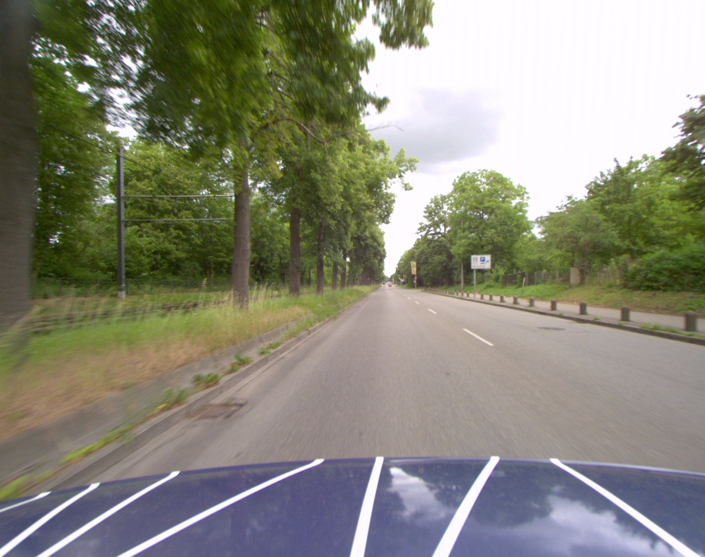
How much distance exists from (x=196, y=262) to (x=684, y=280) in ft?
121

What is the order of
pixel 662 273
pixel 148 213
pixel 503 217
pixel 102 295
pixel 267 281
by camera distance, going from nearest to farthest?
pixel 662 273, pixel 102 295, pixel 148 213, pixel 503 217, pixel 267 281

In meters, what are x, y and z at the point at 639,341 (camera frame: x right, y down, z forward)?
(7.71, 1.70, 8.47)

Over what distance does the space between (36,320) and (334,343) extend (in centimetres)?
629

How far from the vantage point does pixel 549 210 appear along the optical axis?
67.0 meters

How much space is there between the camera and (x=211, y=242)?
3883cm

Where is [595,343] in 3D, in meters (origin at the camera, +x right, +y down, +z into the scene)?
(6.36, 1.69, 8.36)

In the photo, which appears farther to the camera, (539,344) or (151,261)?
(151,261)

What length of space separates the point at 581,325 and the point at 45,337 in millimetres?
14961

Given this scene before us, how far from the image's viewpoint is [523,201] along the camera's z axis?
147 ft

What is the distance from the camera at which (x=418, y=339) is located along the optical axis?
31.7 feet

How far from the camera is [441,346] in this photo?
27.8 ft

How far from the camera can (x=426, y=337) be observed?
9.97 m

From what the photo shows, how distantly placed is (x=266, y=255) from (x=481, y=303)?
114ft

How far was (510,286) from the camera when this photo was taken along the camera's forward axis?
33.8m

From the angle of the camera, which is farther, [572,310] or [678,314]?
[572,310]

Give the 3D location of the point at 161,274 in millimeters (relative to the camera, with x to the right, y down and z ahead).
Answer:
(-15949, -342, 30354)

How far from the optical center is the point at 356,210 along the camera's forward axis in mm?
21037

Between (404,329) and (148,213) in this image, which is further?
(148,213)

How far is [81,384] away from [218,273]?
40436 millimetres

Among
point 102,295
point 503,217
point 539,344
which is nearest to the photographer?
point 539,344

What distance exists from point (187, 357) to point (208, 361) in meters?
0.40

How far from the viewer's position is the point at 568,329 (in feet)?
36.1
